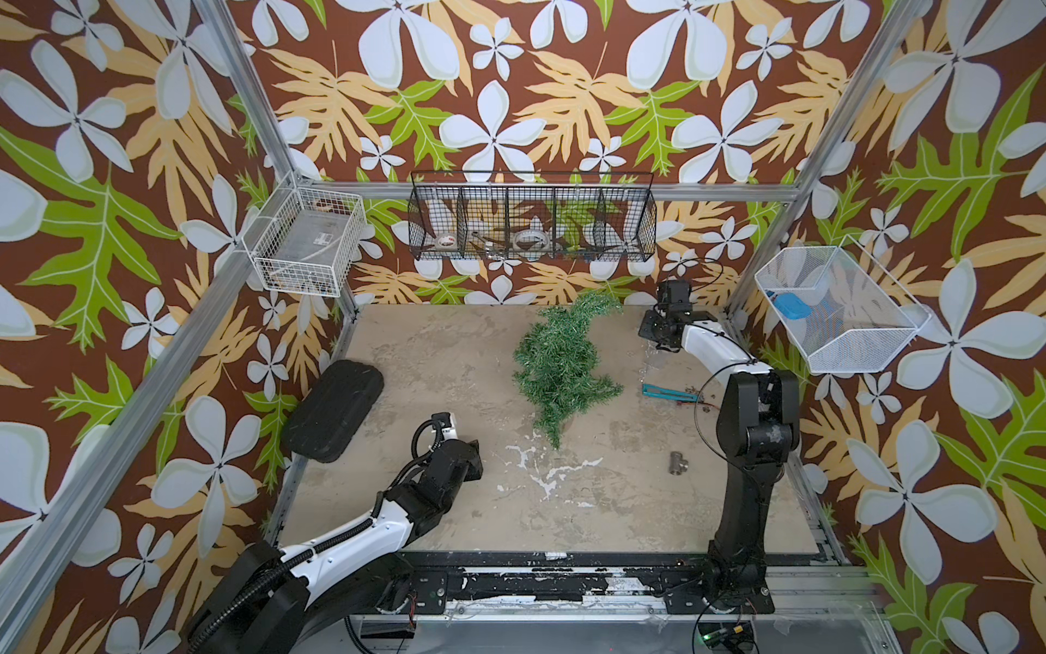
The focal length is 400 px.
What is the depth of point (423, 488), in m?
0.669
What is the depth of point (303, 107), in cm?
82.7
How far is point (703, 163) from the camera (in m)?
0.919
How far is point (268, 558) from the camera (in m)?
0.446
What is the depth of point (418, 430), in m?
0.721
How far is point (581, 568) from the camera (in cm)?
79.5
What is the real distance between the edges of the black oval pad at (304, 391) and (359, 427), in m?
0.164
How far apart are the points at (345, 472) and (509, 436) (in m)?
0.385
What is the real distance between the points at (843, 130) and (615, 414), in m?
0.778
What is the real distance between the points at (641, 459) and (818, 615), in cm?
41.0
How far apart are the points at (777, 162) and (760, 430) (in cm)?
68.8
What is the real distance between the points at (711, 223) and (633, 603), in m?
0.909
